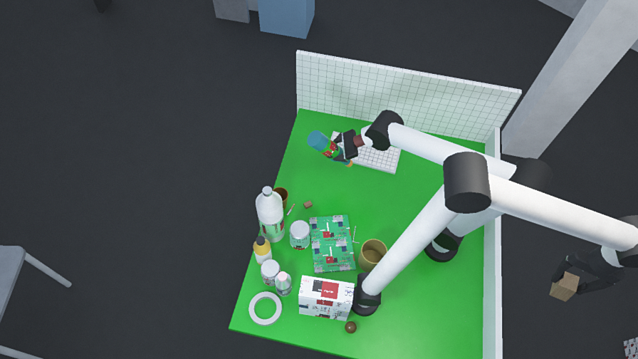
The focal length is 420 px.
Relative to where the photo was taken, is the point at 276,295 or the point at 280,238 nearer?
the point at 276,295

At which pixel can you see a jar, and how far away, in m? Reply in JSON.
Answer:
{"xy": [270, 271], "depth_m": 1.405}

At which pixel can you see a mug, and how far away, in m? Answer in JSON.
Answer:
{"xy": [372, 254], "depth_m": 1.548}

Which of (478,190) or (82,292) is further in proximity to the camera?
(82,292)

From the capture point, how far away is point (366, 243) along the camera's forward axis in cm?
148.6

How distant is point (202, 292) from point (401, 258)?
1.50 metres

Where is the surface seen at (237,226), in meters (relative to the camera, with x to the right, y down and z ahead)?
(-0.470, 0.269, 2.431)

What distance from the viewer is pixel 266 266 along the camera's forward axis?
1.41 m

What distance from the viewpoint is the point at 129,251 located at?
2330mm

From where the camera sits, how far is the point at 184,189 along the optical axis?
2.55 metres

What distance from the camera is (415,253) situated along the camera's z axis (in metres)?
0.99

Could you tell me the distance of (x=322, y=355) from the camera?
2.08 metres

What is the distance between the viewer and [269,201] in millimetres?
1344

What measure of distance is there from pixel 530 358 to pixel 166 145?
7.871 ft

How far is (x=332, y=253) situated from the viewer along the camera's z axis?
153.6 cm

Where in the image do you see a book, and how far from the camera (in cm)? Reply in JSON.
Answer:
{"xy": [331, 244], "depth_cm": 155.4}

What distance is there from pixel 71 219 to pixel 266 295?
159.3 cm

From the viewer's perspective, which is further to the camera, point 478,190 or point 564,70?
point 564,70

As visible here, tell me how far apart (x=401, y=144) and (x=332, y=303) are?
53.8 cm

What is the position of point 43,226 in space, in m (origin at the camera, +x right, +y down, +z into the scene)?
(-1.560, 0.264, 2.391)
